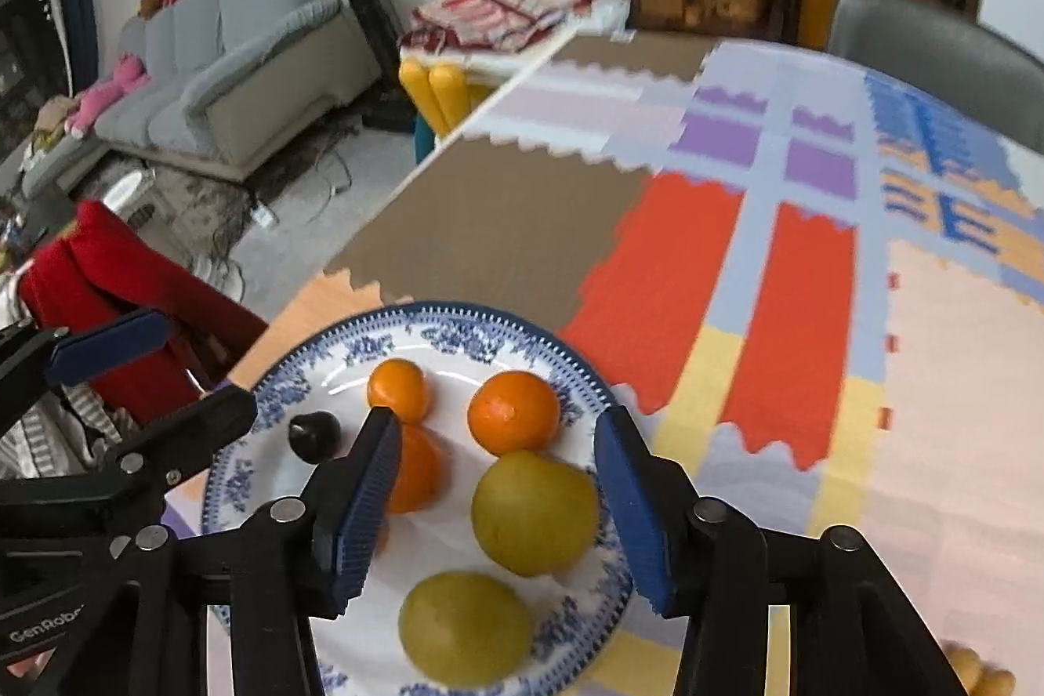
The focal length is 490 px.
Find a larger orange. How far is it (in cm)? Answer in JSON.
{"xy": [514, 411], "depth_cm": 19.2}
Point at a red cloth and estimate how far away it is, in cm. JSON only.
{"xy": [83, 280], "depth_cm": 33.1}
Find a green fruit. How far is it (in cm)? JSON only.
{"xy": [536, 507], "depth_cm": 15.5}
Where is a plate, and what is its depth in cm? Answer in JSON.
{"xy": [375, 690], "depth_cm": 14.3}
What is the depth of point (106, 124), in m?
2.216
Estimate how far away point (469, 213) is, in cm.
33.2
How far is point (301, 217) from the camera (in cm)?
162.5
